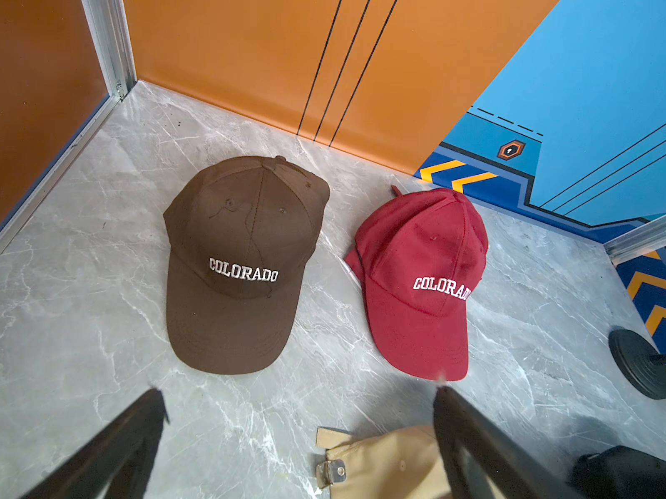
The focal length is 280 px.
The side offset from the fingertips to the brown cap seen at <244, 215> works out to 2.2 in left.
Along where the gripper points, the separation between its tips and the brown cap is 7.9 in.
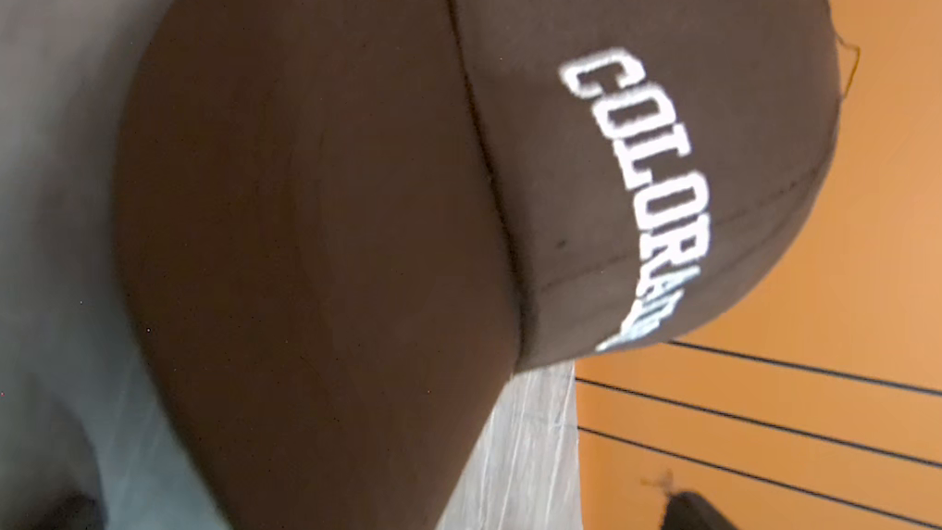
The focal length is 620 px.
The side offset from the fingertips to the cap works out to 0.8 in right.
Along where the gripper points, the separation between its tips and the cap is 2.4 in.
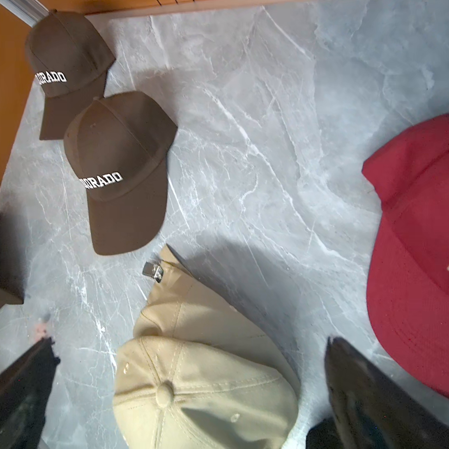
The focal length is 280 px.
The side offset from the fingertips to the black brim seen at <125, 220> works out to 3.8 in left.
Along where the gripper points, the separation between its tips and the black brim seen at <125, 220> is 11.3 in.
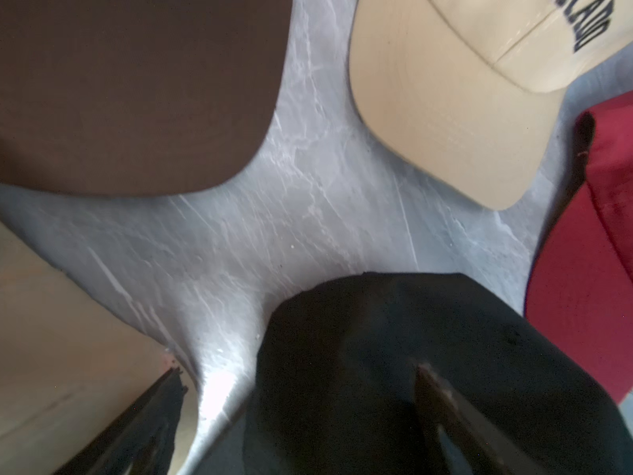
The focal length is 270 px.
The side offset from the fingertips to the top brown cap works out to 3.3 in left.
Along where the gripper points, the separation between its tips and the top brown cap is 2.1 in.
